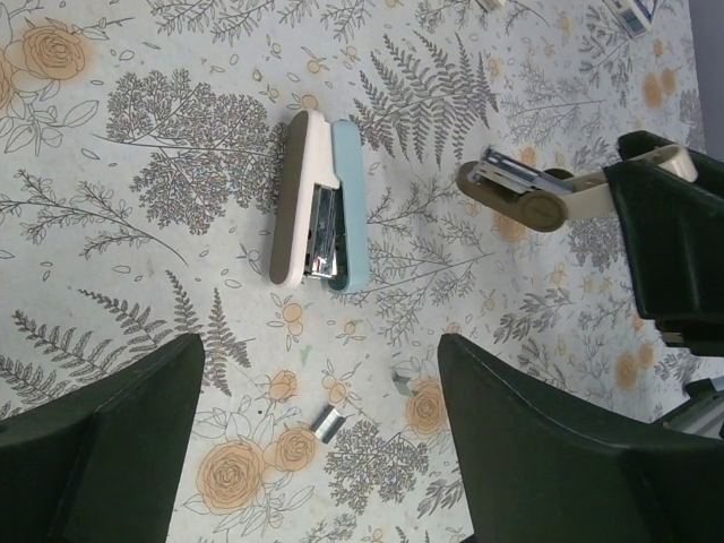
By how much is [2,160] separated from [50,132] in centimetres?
2.5

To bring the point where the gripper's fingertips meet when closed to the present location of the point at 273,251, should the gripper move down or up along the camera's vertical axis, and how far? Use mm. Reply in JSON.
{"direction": "up", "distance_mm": 32}

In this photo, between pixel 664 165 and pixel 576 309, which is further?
pixel 576 309

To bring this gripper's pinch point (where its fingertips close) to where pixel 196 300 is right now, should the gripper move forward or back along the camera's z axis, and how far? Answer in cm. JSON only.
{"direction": "forward", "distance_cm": 11.3}

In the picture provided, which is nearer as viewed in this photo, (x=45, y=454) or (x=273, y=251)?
(x=45, y=454)

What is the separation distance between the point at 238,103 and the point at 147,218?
0.087 metres

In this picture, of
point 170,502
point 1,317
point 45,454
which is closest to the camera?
point 45,454

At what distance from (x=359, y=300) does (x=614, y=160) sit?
1.112 ft

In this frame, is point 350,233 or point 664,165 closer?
point 664,165

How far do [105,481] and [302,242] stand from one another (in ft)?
0.642

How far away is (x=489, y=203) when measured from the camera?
281 mm

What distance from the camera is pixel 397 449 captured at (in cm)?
33.5

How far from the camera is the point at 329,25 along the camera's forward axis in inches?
12.53

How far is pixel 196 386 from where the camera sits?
13.7 centimetres

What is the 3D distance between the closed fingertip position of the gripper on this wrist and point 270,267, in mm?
143

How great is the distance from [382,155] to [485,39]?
15.4cm

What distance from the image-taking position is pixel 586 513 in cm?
6.8

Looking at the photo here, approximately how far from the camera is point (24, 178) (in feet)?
0.716

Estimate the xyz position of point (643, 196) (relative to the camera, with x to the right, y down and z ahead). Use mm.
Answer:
(128, -34, 229)

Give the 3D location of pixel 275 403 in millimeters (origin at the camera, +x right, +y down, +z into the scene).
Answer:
(-52, 78, 286)

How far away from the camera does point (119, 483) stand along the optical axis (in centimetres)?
8.5

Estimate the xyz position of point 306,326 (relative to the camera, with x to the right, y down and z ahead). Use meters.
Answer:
(-0.035, 0.034, 0.300)

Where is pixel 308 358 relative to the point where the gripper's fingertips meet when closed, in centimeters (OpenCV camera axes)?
(-2.2, 3.3, 15.1)

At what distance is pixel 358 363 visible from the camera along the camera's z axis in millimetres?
319

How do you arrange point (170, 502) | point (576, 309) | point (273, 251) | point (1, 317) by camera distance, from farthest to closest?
point (576, 309)
point (273, 251)
point (1, 317)
point (170, 502)

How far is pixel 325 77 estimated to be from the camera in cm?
31.5

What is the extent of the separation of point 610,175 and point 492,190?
0.062 meters
